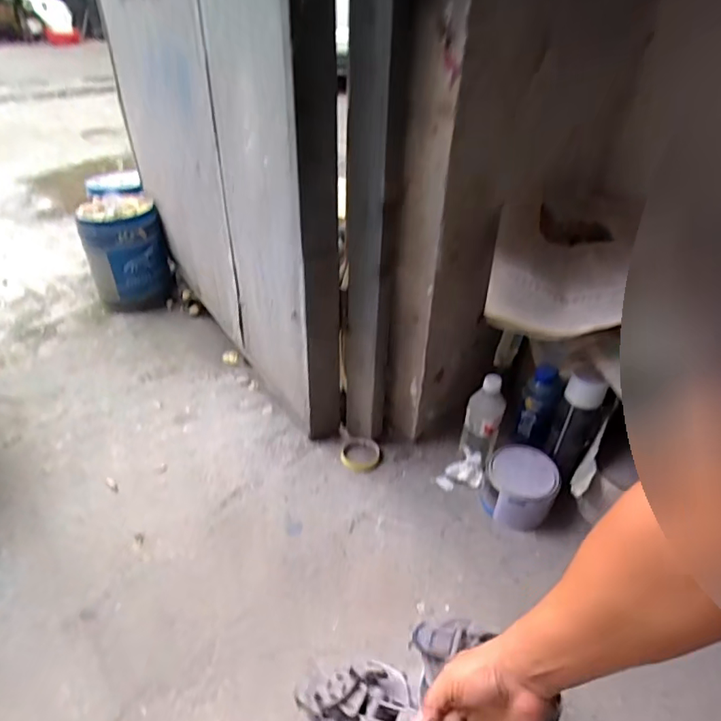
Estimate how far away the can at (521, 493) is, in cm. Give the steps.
Endpoints: (519, 444), (519, 531)
Actual size ≈ 16.5 cm
Size in the image = 531 - 444 = 87 px
Focal length ≈ 520 px
Distance from the camera = focal length · actual size / size in the image = 520 · 16.5 / 87 = 98.6 cm
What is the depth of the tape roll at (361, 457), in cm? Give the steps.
Endpoints: (340, 455), (381, 455)
Actual size ≈ 8.9 cm
Size in the image = 381 - 340 = 41 px
Distance from the camera = focal length · actual size / size in the image = 520 · 8.9 / 41 = 112.9 cm
